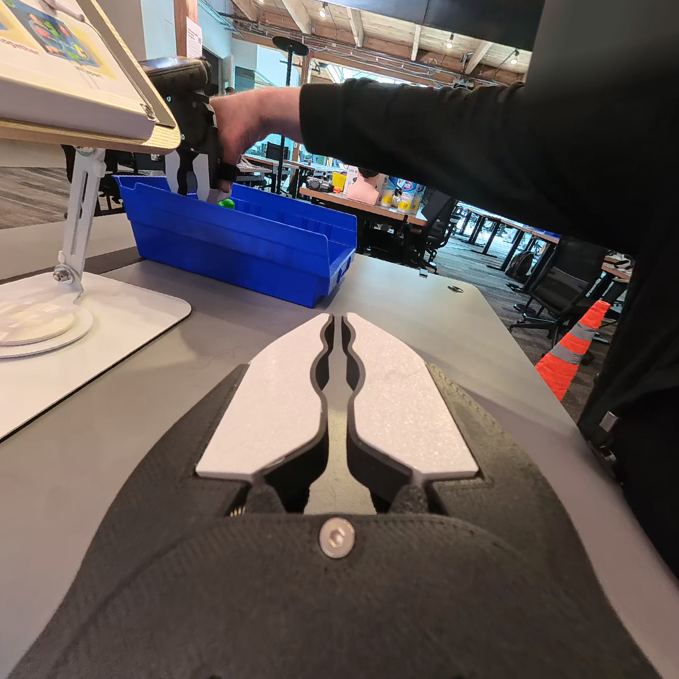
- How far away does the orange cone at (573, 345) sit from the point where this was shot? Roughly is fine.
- 50 inches
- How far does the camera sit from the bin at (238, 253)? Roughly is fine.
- 15 inches
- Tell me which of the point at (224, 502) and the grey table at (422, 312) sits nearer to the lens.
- the point at (224, 502)
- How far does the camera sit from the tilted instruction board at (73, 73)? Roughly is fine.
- 8 inches
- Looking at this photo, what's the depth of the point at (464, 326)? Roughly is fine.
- 18 inches
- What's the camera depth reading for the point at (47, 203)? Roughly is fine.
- 109 inches
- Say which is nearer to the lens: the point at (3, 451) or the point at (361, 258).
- the point at (3, 451)
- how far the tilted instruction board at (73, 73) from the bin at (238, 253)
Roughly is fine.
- 8 inches
